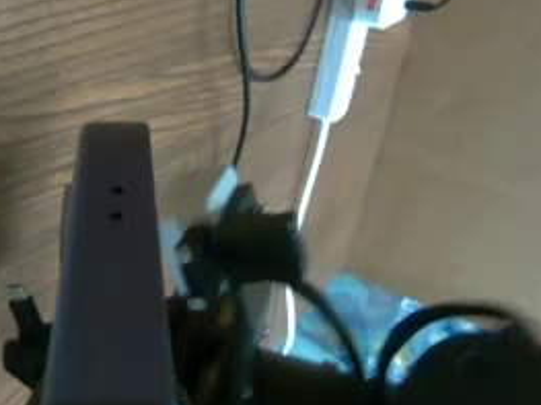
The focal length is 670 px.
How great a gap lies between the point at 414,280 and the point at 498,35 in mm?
388

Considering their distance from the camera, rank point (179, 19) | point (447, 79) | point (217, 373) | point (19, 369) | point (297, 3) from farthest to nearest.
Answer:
1. point (447, 79)
2. point (297, 3)
3. point (179, 19)
4. point (19, 369)
5. point (217, 373)

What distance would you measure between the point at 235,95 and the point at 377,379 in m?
0.284

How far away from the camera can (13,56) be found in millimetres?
271

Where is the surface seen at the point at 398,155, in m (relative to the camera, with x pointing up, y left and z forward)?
(0.073, -0.187, 1.080)

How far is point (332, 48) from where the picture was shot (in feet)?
2.162

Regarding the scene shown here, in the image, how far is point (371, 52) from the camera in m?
0.849

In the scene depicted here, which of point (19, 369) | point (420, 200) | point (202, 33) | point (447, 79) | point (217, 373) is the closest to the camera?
point (217, 373)

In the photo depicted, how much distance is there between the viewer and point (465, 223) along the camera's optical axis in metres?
1.070

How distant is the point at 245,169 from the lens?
585 mm

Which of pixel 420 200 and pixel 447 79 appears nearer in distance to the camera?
pixel 447 79

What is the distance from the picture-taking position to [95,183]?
0.109 m

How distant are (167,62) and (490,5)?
699 mm

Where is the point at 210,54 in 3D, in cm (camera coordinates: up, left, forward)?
(9.9, 4.0, 44.8)

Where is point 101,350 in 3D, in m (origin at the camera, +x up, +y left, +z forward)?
(-0.018, 0.021, 0.081)

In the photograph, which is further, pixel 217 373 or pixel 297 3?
pixel 297 3

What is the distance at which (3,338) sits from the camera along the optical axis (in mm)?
335

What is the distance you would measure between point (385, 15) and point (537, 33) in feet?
1.371

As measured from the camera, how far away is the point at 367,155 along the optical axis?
1029mm

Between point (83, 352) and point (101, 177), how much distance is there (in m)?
0.038

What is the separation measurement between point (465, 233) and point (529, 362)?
2.914 ft

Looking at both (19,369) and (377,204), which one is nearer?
(19,369)

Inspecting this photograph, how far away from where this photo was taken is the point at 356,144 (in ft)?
3.062
